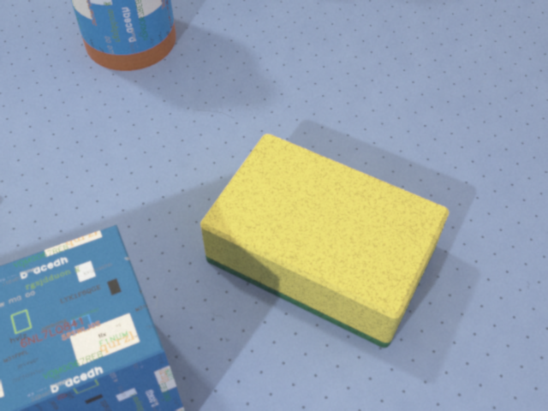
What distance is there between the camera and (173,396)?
293 millimetres

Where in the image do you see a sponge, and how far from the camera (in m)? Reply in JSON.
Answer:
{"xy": [324, 237], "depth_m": 0.344}

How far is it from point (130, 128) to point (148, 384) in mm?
208

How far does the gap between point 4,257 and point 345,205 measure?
0.634 ft

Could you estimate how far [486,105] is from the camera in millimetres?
448

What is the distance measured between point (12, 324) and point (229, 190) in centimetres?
13.8

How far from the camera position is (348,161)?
42.1 cm

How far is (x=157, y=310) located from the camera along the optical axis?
1.193ft

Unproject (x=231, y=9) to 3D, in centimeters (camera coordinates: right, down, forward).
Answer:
(-3.1, -14.5, 50.1)

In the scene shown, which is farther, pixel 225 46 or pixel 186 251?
pixel 225 46

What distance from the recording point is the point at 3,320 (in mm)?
260

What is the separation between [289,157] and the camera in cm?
37.3

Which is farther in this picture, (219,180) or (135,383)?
(219,180)

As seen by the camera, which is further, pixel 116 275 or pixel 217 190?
pixel 217 190

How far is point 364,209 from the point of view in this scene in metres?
0.354

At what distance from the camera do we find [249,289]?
1.217ft

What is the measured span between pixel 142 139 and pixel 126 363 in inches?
8.21

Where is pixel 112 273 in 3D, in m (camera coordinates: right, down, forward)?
(-0.065, 0.027, 0.272)
